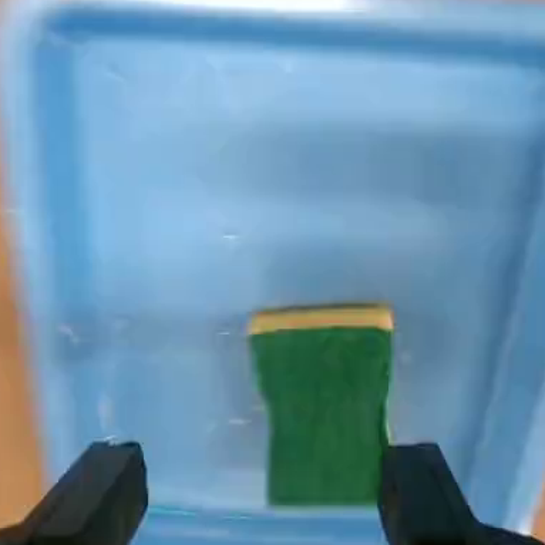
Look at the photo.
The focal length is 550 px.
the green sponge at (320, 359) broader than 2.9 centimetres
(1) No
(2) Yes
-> 2
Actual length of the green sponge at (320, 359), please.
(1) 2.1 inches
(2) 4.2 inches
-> 2
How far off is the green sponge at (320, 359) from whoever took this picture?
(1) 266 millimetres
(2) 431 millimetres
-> 1
